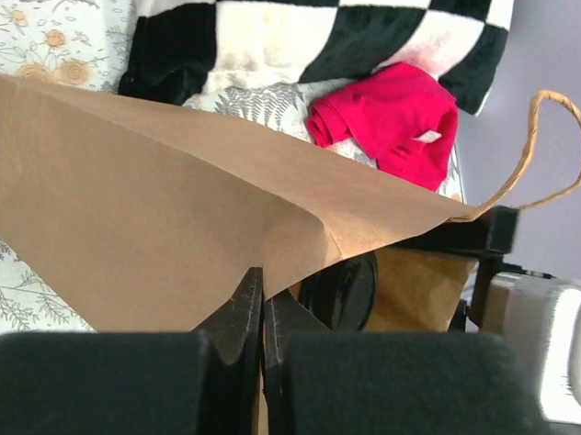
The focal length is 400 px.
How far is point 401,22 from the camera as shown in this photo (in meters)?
0.53

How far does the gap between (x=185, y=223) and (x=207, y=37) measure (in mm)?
313

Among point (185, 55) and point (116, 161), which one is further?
point (185, 55)

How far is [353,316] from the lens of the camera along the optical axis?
269 mm

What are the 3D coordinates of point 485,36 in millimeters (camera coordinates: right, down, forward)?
(311, -289, 642)

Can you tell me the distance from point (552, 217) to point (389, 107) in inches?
16.25

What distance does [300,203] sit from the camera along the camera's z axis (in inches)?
5.02

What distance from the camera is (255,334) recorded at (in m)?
0.08

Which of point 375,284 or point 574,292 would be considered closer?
point 574,292

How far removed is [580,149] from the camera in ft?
2.34

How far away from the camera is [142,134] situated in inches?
6.98

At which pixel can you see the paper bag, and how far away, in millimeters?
(147, 207), 177 millimeters

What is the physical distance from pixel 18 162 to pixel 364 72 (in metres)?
0.52

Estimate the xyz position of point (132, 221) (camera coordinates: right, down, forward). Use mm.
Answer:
(-76, 2, 186)

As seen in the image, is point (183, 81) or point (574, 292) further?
point (183, 81)

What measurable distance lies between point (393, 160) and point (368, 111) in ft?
0.39

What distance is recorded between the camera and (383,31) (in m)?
0.52

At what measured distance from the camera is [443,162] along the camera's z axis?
73.7 centimetres
